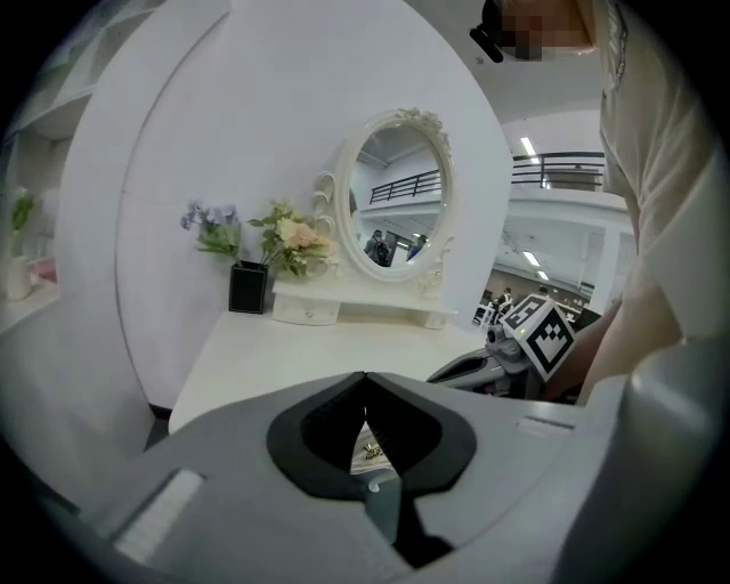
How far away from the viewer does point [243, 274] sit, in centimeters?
36.6 cm.

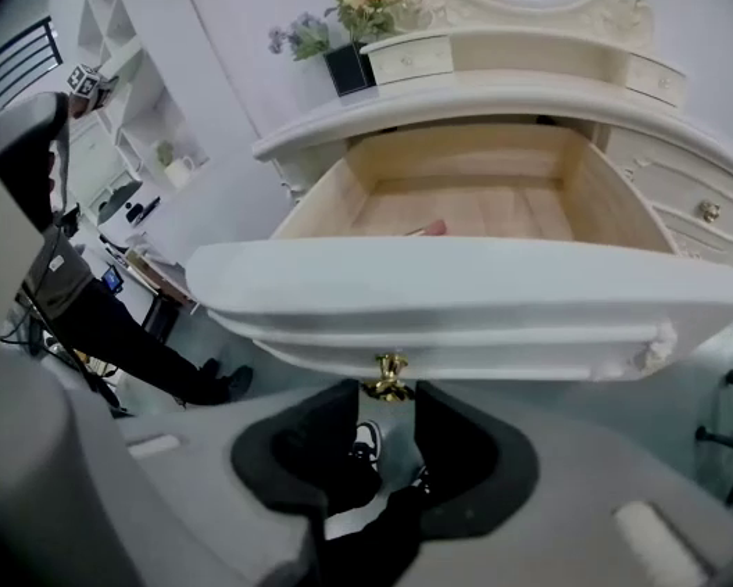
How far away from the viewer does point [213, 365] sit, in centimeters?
112.2 cm.

